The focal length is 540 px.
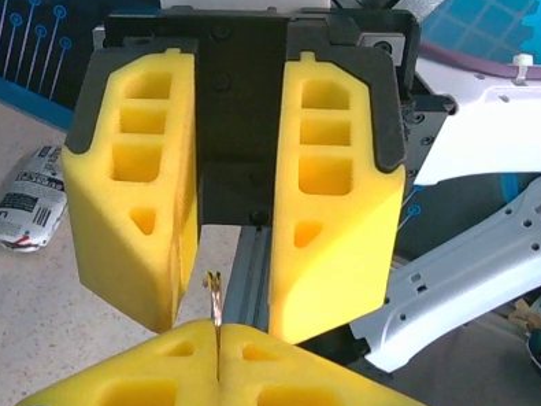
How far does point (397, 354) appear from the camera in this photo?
0.452 m

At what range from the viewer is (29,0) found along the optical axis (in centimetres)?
64.5

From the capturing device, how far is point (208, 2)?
16.3cm

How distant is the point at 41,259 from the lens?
0.537 m

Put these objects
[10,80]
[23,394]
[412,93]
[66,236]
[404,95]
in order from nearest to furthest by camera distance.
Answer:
[404,95] < [412,93] < [23,394] < [66,236] < [10,80]

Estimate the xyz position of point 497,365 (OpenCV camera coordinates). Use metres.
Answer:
(0.300, 0.214, 0.764)

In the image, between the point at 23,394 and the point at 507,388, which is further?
the point at 507,388

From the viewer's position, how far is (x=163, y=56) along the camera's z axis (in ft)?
0.417

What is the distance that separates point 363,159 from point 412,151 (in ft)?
0.572

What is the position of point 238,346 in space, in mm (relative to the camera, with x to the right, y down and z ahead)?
(-5, 21, 83)

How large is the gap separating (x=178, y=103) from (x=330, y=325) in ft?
0.184

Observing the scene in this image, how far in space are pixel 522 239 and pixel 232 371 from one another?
40.0cm

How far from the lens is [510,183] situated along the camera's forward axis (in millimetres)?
742

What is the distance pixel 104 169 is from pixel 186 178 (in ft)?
0.055

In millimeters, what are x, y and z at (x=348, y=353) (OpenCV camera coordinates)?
(61, 120, 450)

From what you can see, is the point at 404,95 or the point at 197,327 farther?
the point at 404,95

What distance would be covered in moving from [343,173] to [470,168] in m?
0.212

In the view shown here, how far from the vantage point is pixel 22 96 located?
71.4cm

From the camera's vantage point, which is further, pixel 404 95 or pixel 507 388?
pixel 507 388

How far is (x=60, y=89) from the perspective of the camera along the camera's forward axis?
0.720m

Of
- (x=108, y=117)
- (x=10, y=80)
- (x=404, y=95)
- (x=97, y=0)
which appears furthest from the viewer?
(x=10, y=80)

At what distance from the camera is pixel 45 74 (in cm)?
70.9

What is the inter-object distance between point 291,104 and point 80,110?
47 mm
